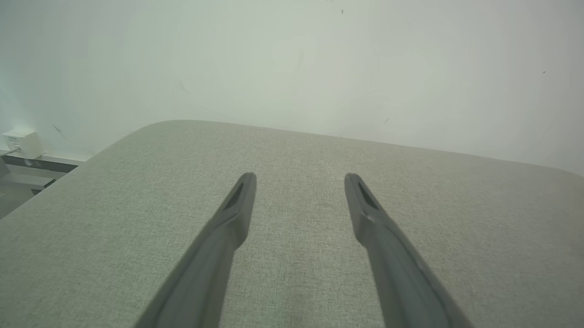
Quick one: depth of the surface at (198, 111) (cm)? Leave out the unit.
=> 62.9
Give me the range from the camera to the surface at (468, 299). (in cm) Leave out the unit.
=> 19.0
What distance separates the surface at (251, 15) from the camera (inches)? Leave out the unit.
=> 20.2
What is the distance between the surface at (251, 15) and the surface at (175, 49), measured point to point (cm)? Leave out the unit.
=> 21.1
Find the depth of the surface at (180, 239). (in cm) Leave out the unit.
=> 21.1
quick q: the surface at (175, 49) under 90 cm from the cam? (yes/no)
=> yes
